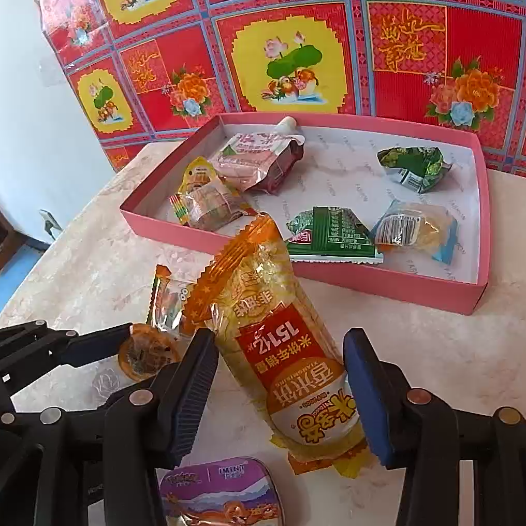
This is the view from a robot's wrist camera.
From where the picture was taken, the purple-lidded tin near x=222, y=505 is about 11 cm away.
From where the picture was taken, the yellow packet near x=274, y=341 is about 11 cm away.
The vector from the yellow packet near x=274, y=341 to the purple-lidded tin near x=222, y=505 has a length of 9 cm.
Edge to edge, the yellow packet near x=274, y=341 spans 4 cm.
